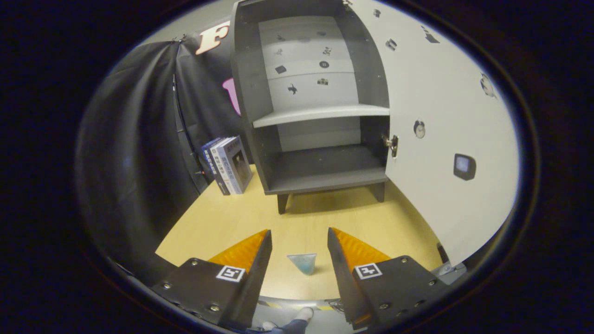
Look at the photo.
> From this vantage point, how far off is the cabinet seen at x=320, y=93? In meters, please. Roughly is fine.
0.50 m
> Estimate how far the cabinet seen at x=320, y=93 lies from pixel x=228, y=100 in the physical scene. In meters, please. Roughly is fine.
0.41 m
> I'd like the distance from the camera to pixel x=283, y=255. In meters, please. Roughly is fine.
0.32 m
> In this picture, how far from the camera is pixel x=395, y=127? In meters, please. Roughly is fine.
0.28 m
> the camera and pixel x=355, y=199 less than 0.8 m apart?
yes
> what depth is pixel x=424, y=215 at
In meters, please. Roughly is fine.
0.20 m
